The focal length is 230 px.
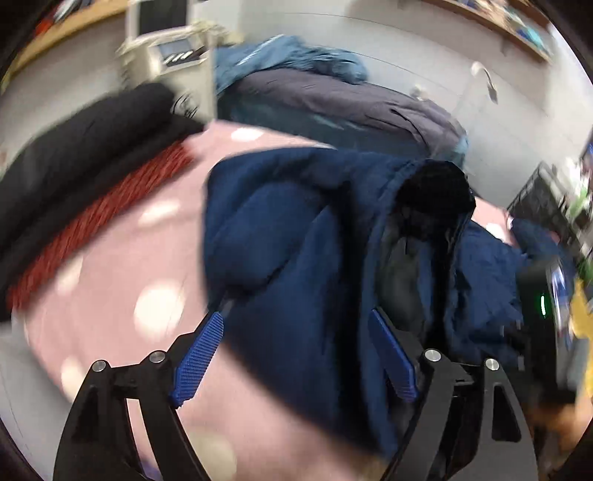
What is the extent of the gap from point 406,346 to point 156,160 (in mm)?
423

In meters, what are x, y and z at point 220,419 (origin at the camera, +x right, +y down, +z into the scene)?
(-0.080, 0.178, 0.179)

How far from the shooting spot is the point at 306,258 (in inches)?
9.30

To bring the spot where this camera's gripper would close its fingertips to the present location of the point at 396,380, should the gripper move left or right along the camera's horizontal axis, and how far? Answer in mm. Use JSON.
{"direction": "right", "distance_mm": 40}

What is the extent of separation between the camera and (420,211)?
0.300 metres

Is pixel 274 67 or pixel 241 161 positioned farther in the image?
pixel 274 67

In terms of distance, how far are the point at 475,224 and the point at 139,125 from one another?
0.630 meters

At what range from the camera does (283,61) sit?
1.135 metres

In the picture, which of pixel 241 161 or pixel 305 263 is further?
pixel 241 161

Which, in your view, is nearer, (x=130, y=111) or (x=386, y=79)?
(x=130, y=111)

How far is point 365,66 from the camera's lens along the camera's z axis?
115.7 centimetres

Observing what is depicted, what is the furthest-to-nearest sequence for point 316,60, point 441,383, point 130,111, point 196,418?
point 316,60 → point 130,111 → point 196,418 → point 441,383

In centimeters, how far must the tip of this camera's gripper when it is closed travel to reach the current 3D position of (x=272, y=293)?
8.7

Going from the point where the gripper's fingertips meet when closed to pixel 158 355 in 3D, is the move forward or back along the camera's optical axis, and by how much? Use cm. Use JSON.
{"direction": "back", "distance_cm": 6.1}

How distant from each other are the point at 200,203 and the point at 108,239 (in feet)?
0.580

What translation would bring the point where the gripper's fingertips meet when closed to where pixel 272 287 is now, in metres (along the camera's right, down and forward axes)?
(-0.023, 0.003, 0.087)

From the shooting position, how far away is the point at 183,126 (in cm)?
32.9

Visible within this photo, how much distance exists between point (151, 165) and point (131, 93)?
0.447 feet

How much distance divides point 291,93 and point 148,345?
1156mm

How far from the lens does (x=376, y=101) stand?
75.3cm

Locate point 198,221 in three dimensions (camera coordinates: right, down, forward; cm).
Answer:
(-15.1, -4.2, 32.7)

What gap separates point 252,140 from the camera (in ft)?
1.657

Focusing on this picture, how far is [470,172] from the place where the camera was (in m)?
1.111

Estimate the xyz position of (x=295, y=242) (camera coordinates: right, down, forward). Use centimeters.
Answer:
(-0.2, -0.7, 25.2)

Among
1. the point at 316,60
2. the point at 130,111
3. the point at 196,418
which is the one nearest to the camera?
the point at 196,418

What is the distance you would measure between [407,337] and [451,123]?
3.367 feet

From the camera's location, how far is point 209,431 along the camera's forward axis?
0.167 m
